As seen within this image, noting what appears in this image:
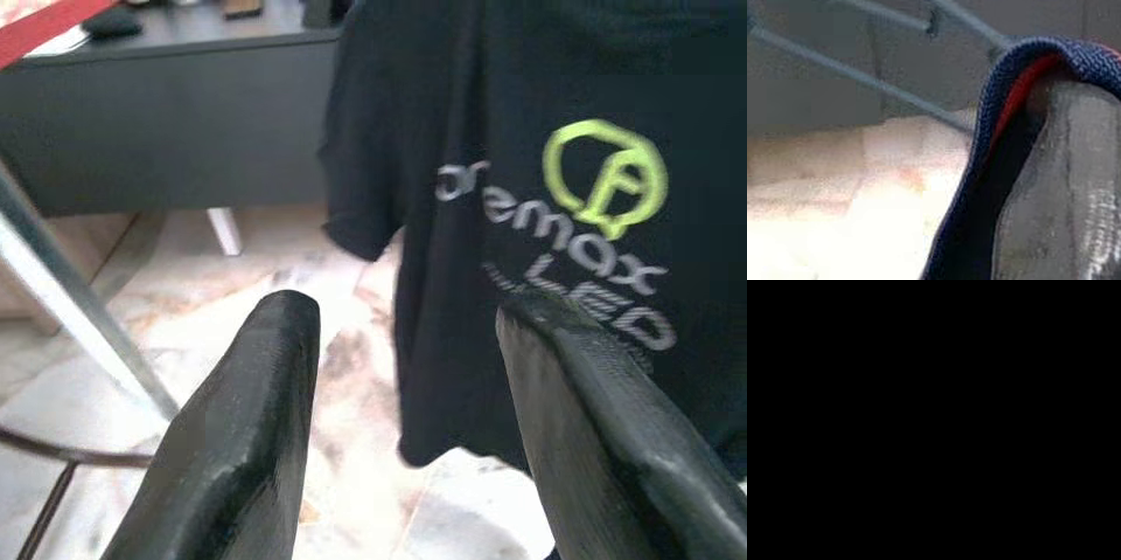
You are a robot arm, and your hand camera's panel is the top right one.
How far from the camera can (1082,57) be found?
7.9 centimetres

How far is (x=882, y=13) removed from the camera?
2.873 ft

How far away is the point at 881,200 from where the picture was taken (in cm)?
118.7

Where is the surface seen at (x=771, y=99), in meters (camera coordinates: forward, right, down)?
(0.993, -0.264, -0.071)

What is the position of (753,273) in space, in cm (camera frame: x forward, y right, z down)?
(108.4, -31.0, 23.1)

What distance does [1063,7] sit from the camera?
0.923 m

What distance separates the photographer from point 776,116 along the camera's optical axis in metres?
1.014

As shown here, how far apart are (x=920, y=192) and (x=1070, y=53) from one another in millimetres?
1116

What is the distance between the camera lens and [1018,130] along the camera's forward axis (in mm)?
94

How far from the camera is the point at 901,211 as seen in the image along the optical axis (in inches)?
45.58

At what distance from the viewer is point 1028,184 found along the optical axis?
2.51 inches

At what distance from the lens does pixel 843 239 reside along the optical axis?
1119mm

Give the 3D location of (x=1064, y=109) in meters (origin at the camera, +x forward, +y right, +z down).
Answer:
(0.070, 0.017, -0.004)
